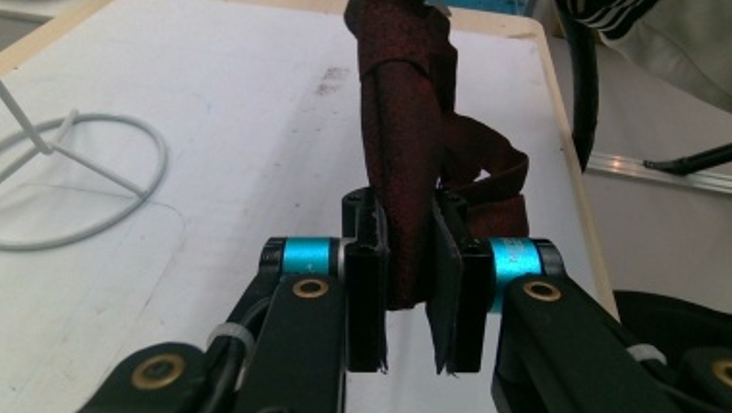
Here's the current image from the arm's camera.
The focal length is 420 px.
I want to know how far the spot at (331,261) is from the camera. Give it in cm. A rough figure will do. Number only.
8
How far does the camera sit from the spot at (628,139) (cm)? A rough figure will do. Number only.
129
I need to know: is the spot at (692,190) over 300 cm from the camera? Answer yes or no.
no
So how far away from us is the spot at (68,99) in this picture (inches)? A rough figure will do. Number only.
14
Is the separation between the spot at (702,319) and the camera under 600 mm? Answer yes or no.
yes
